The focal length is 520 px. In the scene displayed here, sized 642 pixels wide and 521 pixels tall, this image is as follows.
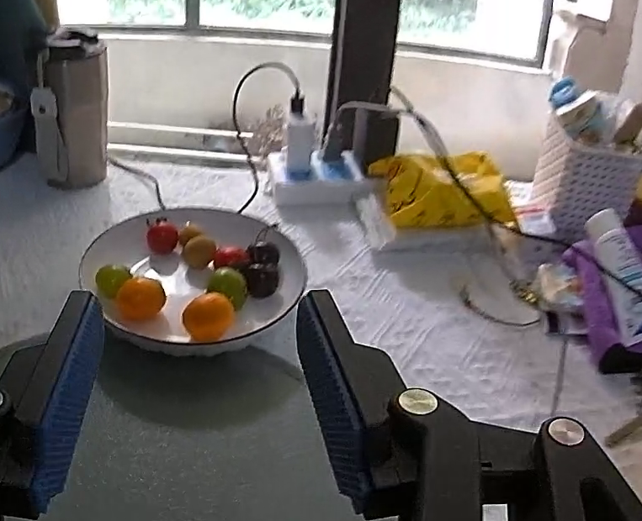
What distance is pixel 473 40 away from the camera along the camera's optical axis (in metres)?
2.03

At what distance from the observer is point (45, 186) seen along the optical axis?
19.87 inches

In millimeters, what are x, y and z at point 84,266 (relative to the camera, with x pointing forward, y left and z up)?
(373, 182, -9)

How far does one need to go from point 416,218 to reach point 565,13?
76.83 inches

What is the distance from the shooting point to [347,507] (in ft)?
0.93

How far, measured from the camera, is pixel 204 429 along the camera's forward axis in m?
0.32

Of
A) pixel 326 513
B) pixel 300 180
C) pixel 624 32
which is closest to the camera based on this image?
pixel 326 513

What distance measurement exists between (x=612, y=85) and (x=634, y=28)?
270 millimetres

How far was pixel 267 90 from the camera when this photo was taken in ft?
6.28

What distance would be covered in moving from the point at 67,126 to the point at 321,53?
63.06 inches

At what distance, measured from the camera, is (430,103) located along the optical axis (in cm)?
199.7

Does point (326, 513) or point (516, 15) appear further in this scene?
point (516, 15)

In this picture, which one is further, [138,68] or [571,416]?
[138,68]

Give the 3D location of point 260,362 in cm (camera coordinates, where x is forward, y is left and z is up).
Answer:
(36.8, 4.1, -7.4)

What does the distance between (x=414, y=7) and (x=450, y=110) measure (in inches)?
17.40

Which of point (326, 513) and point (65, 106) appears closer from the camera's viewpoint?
point (326, 513)

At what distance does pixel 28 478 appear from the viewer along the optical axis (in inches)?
2.46

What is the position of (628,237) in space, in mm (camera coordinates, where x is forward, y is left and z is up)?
(456, -313, 7)

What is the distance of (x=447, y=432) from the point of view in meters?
0.08

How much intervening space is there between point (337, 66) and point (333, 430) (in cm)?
58.7

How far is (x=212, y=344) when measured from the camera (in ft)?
1.09

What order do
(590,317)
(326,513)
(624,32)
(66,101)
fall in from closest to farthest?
1. (326,513)
2. (590,317)
3. (66,101)
4. (624,32)

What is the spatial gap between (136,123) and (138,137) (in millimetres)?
64
